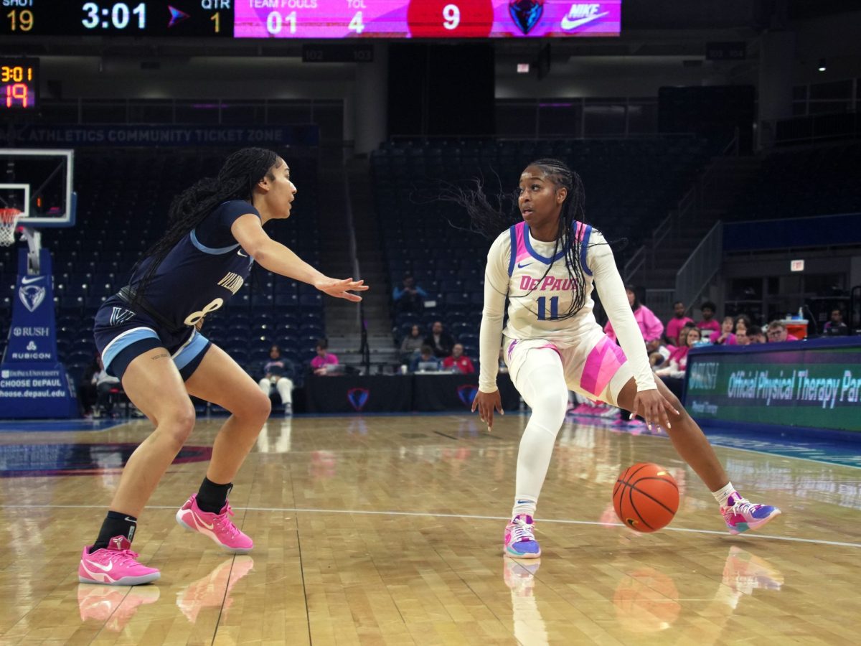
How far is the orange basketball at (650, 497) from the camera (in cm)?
446.5
